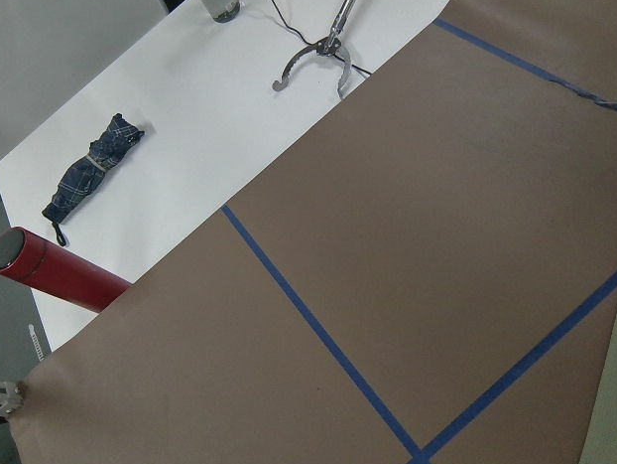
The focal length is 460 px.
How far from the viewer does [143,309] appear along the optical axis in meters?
0.615

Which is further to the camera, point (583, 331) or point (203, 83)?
point (203, 83)

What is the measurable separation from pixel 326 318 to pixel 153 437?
9.58 inches

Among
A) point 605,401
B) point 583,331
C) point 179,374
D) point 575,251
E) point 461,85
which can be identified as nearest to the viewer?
point 605,401

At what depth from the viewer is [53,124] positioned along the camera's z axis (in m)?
1.096

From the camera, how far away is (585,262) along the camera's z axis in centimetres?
44.6

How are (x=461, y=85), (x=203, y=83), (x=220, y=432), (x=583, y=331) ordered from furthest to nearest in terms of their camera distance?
(x=203, y=83), (x=461, y=85), (x=220, y=432), (x=583, y=331)

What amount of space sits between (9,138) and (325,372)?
3.645 ft

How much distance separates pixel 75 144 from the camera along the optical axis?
102.3cm

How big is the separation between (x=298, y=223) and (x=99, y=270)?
31.5 cm

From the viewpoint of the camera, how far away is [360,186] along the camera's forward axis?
57.8 centimetres

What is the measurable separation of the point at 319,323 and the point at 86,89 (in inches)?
36.06

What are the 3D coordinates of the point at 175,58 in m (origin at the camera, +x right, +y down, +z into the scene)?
(-0.297, -0.386, 1.030)

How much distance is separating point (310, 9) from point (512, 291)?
72.3 centimetres

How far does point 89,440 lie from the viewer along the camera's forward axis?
0.557 m

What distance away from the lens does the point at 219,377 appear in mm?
532

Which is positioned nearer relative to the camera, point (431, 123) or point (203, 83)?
point (431, 123)

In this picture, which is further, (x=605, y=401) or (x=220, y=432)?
(x=220, y=432)

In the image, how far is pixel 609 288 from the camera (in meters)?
0.428

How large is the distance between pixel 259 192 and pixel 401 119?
0.211 metres

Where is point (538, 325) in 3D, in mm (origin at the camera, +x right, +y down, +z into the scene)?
(218, 89, 436)

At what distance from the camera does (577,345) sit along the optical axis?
16.45 inches

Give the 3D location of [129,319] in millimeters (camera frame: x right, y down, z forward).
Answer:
(-239, 117, 617)
